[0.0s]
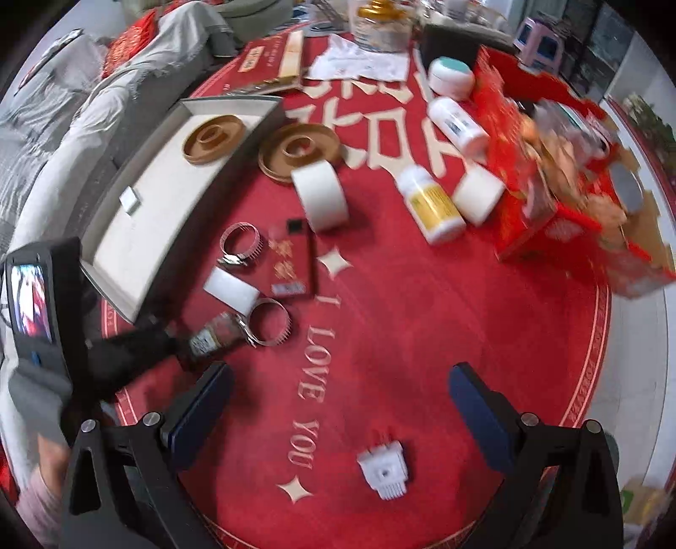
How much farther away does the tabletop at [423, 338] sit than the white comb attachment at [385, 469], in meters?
0.041

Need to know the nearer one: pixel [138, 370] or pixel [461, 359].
pixel [138, 370]

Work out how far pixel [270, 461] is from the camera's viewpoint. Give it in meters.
0.168

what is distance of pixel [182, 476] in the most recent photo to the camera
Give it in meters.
0.164

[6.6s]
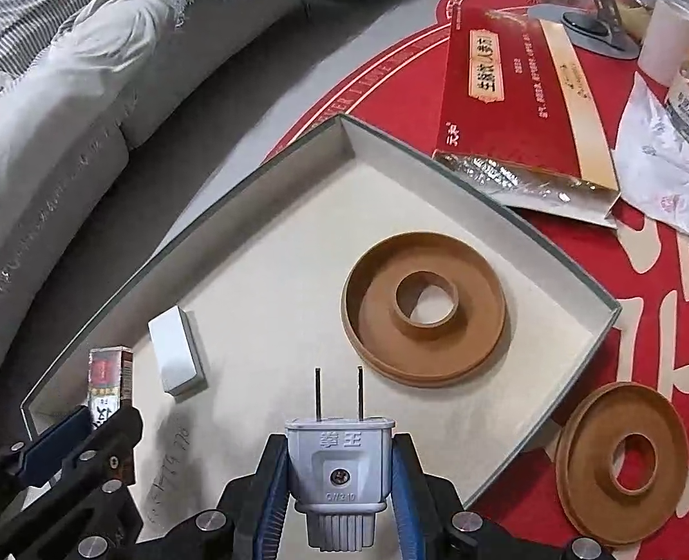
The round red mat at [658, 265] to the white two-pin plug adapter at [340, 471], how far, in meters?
0.242

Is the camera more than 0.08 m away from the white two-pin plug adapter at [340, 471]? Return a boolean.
True

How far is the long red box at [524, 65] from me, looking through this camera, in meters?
0.282

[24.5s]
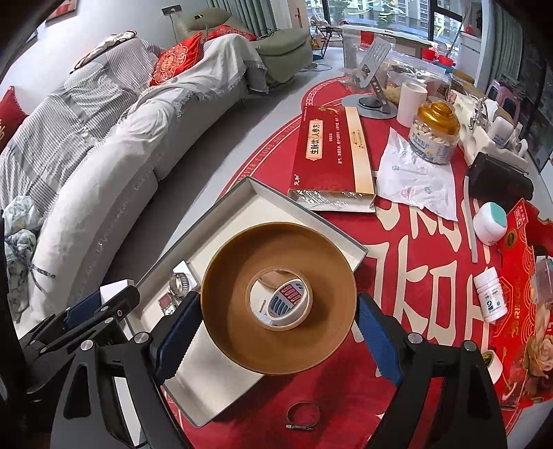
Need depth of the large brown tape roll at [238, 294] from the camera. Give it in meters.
0.108

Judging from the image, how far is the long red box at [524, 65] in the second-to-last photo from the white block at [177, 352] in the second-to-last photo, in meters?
0.343

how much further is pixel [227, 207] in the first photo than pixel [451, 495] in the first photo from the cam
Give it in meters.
0.086

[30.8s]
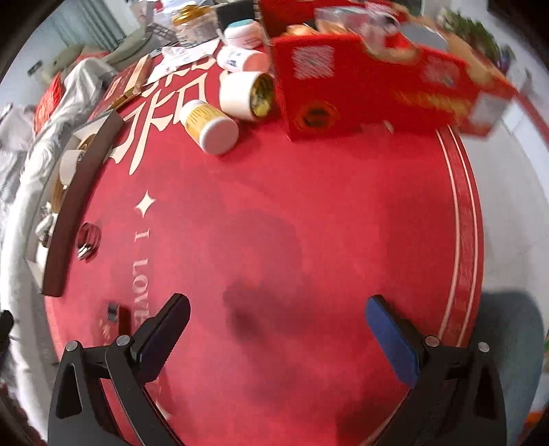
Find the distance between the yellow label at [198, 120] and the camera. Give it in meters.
0.145

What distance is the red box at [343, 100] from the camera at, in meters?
0.121

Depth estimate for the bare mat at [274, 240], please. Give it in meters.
0.140

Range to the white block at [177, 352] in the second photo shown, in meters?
0.205

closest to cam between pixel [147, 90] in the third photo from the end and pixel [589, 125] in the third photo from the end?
pixel [589, 125] in the third photo from the end

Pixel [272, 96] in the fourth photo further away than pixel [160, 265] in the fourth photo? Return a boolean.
True

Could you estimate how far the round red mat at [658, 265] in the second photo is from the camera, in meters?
0.203

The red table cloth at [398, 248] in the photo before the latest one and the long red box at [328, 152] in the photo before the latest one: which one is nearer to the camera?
red table cloth

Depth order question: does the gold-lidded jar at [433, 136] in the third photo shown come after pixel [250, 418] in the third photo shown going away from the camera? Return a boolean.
True

